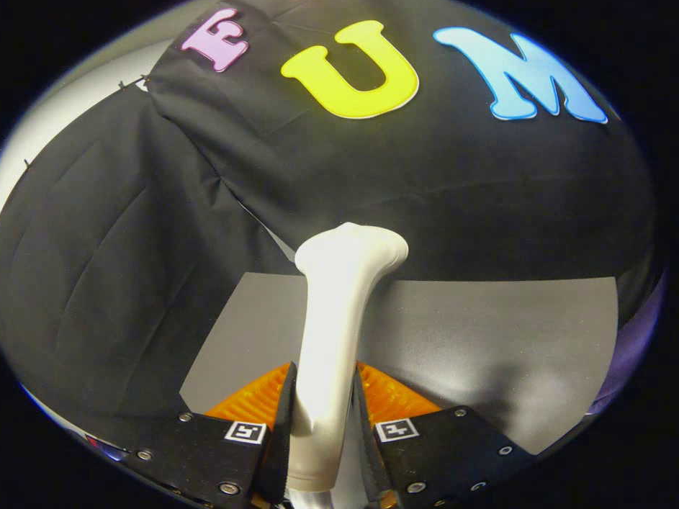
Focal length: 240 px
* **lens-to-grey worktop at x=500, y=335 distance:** 0.146 meters
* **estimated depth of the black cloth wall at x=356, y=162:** 0.571 meters
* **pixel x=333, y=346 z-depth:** 0.121 meters
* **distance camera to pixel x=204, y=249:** 0.749 meters
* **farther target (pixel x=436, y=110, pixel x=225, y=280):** pixel x=225, y=280
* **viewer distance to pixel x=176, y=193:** 0.648 meters
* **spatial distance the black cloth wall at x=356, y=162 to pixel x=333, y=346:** 0.562 meters
